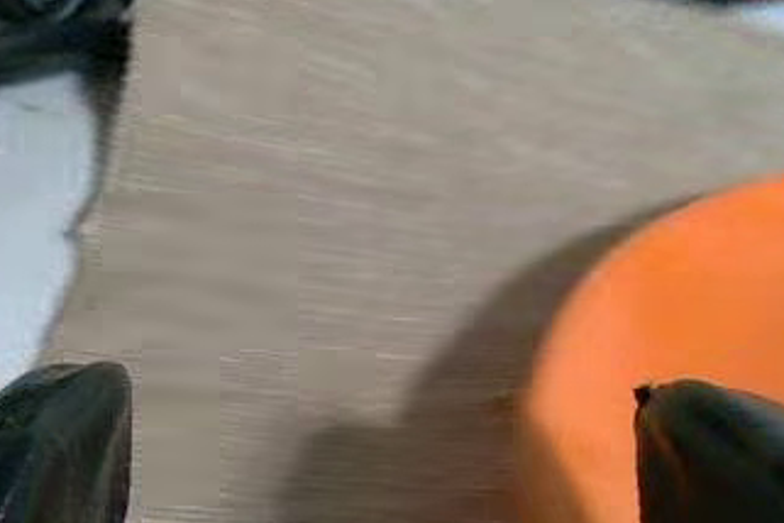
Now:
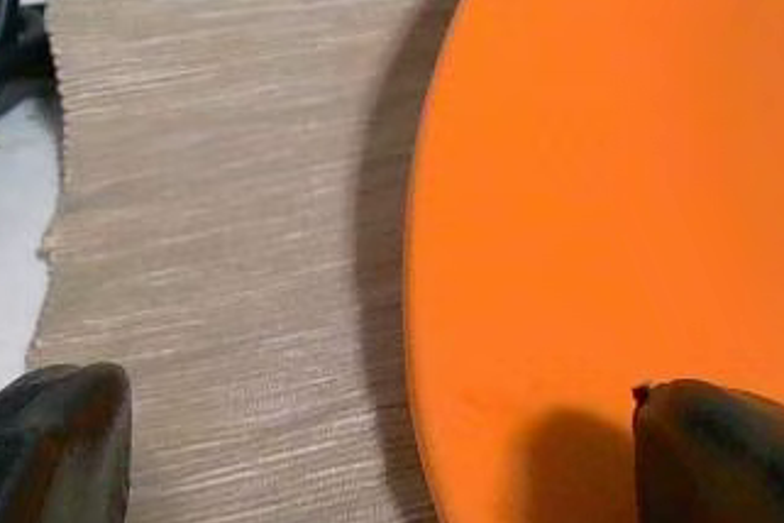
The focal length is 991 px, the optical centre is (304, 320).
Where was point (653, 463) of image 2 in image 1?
on the gripper
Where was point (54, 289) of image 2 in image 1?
[80, 276]
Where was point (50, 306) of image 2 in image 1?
[72, 292]
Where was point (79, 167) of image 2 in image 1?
[125, 162]
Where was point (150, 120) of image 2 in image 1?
[208, 143]
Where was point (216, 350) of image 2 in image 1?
[250, 391]
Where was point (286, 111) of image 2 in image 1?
[343, 183]
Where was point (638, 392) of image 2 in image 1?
on the gripper
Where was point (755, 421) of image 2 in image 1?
on the gripper
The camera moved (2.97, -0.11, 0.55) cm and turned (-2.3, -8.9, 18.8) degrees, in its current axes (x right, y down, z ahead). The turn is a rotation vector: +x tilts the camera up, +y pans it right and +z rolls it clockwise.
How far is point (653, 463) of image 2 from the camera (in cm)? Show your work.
Match in image 1: it moves with the camera, so can't triangulate
Depth ≈ 9.2 cm
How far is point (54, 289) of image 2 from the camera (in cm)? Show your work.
Match in image 1: (80, 276)
Lens distortion: small
Corrected for the turn = (80, 276) rotated by (2.3, 8.9, -18.8) degrees = (226, 286)
Parallax in x = 226 − 54 = 172 px
Pixels from centre = 226 − 304 = -78 px
Depth = (focal length × move right − pixels from centre × move ahead) ÷ parallax = (991 × 2.97 − (-78) × 0.55) ÷ 172 = (2943.27 − (-42.9)) ÷ 172 = 2986.17 ÷ 172 = 17.4 cm
